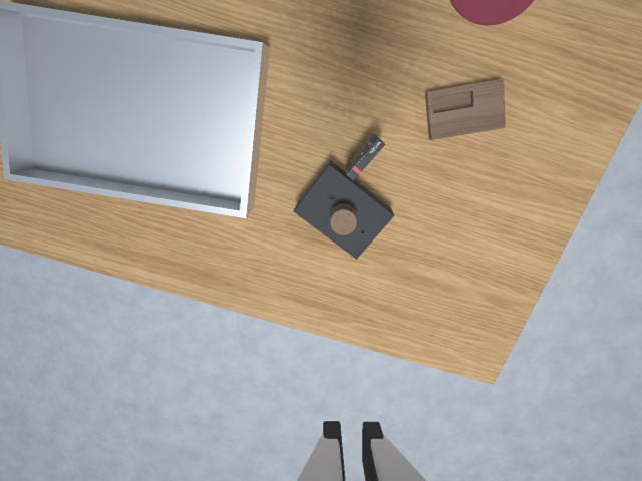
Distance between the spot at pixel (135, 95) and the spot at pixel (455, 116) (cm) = 36
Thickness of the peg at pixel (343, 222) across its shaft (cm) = 3
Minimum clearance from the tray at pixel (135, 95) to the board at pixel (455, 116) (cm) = 18
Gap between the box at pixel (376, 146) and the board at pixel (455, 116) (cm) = 6
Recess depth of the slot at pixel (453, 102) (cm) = 1
